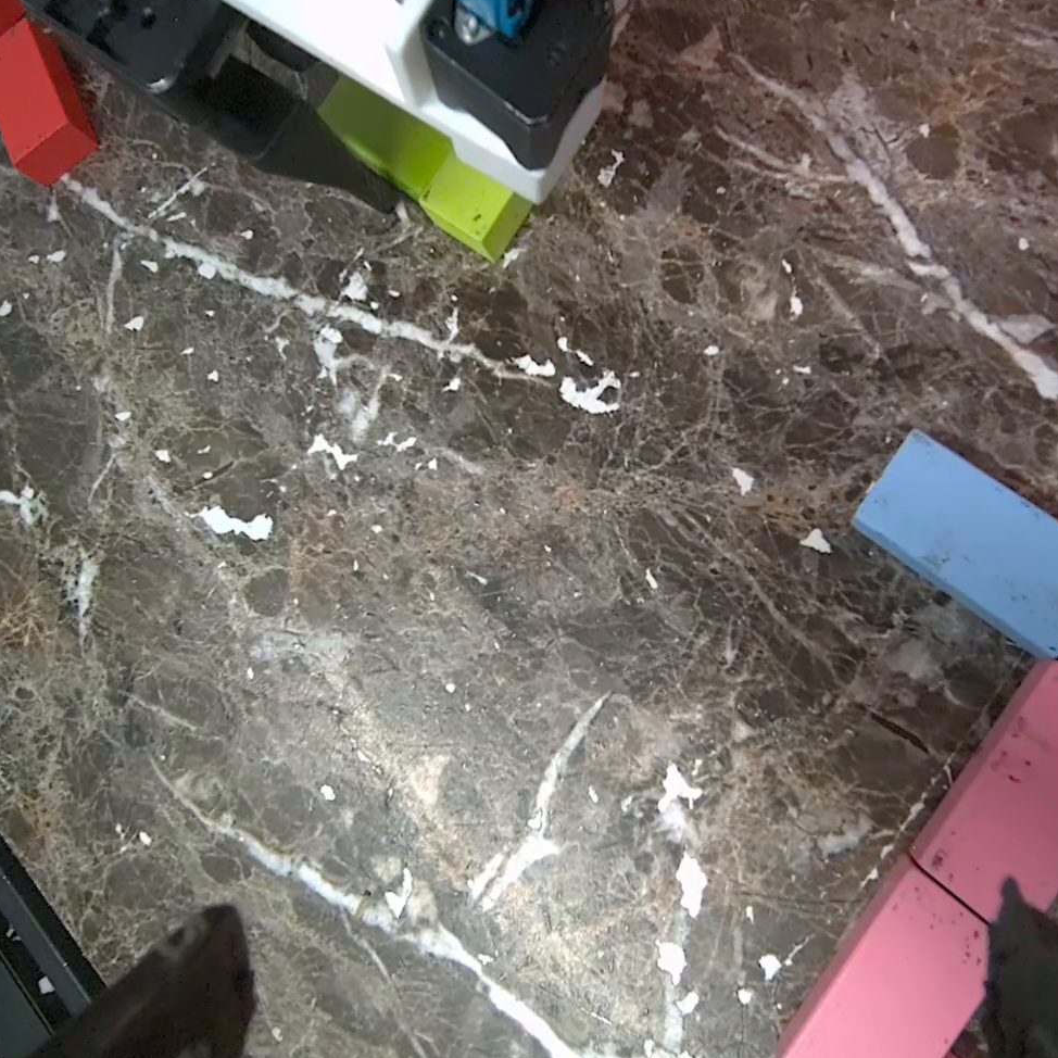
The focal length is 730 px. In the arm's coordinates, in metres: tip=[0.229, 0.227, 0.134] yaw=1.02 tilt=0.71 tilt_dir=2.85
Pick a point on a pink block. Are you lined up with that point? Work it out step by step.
Pink block: pixel (885, 1014)
Spot straight below the gripper: (707, 808)
Error right in the image ≈ 0.045 m
Error up in the image ≈ -0.042 m
Image right, in the arm's axes = (cos(yaw), sin(yaw)) = (cos(1.02), sin(1.02)) = (0.523, 0.852)
Image up, in the arm's axes = (-sin(yaw), cos(yaw)) = (-0.852, 0.523)
Move = error right × image right + error up × image up = 0.045 × (0.523, 0.852) + (-0.042) × (-0.852, 0.523) = (0.059, 0.016) m
Target = tip + move = (0.229, 0.227) + (0.059, 0.016) = (0.288, 0.243) m
Length of the move = √(0.059² + 0.016²) = 0.061 m
Lined up (within 0.02 m)? 0.061 ≥ 0.02, so no
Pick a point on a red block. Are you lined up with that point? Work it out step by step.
Red block: pixel (30, 90)
Spot straight below the gripper: (707, 808)
Error right in the image ≈ -0.272 m
Error up in the image ≈ 0.256 m
Image right, in the arm's axes = (cos(yaw), sin(yaw)) = (cos(1.02), sin(1.02)) = (0.523, 0.852)
Image up, in the arm's axes = (-sin(yaw), cos(yaw)) = (-0.852, 0.523)
Move = error right × image right + error up × image up = -0.272 × (0.523, 0.852) + 0.256 × (-0.852, 0.523) = (-0.360, -0.098) m
Target = tip + move = (0.229, 0.227) + (-0.360, -0.098) = (-0.131, 0.129) m
Length of the move = √((-0.360)² + (-0.098)²) = 0.373 m
Lined up (within 0.02 m)? 0.373 ≥ 0.02, so no
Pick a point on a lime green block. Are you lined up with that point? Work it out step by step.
Lime green block: pixel (393, 140)
Spot straight below the gripper: (707, 808)
Error right in the image ≈ -0.103 m
Error up in the image ≈ 0.206 m
Image right, in the arm's axes = (cos(yaw), sin(yaw)) = (cos(1.02), sin(1.02)) = (0.523, 0.852)
Image up, in the arm's axes = (-sin(yaw), cos(yaw)) = (-0.852, 0.523)
Move = error right × image right + error up × image up = -0.103 × (0.523, 0.852) + 0.206 × (-0.852, 0.523) = (-0.229, 0.020) m
Target = tip + move = (0.229, 0.227) + (-0.229, 0.020) = (0.000, 0.247) m
Length of the move = √((-0.229)² + 0.020²) = 0.230 m
Lined up (within 0.02 m)? 0.230 ≥ 0.02, so no
